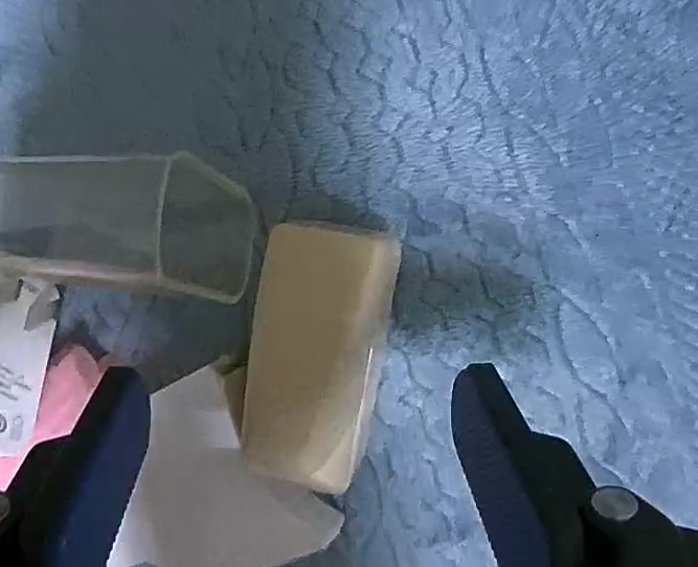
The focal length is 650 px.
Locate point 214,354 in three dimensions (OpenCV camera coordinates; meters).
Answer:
(-0.034, 0.018, 0.163)

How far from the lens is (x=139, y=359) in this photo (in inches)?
6.64

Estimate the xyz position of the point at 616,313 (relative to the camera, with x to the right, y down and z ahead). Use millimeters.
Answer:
(61, 8, 139)

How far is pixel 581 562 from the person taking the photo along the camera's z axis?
7.3 cm

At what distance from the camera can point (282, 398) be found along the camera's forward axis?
0.129 m

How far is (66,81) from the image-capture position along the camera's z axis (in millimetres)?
169

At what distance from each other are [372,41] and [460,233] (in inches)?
2.00

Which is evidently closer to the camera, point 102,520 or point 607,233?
point 102,520

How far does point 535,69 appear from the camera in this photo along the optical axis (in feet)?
0.458

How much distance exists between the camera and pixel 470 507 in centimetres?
15.0

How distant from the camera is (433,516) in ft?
0.501

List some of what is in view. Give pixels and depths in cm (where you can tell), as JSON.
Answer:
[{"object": "clear plastic box", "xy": [106, 222]}, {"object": "beige soap-like bar", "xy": [320, 353], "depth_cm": 12.6}]

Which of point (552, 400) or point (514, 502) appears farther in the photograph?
point (552, 400)

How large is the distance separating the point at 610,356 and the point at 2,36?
0.198 metres

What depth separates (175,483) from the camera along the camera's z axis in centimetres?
14.9

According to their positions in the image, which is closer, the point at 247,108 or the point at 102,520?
the point at 102,520

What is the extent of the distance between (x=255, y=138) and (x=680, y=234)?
10.5 cm

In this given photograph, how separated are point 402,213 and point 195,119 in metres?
0.059
